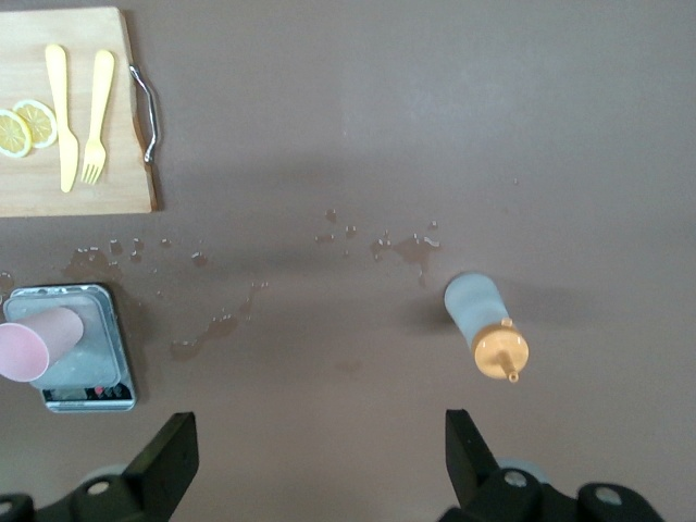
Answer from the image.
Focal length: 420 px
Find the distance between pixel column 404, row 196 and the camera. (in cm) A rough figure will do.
54 cm
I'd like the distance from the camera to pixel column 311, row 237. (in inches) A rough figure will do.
22 in
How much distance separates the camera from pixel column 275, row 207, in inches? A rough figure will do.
22 in
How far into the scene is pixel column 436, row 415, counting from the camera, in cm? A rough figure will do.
63 cm
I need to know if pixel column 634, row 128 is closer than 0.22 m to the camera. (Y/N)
N
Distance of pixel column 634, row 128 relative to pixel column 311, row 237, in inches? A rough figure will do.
16 in
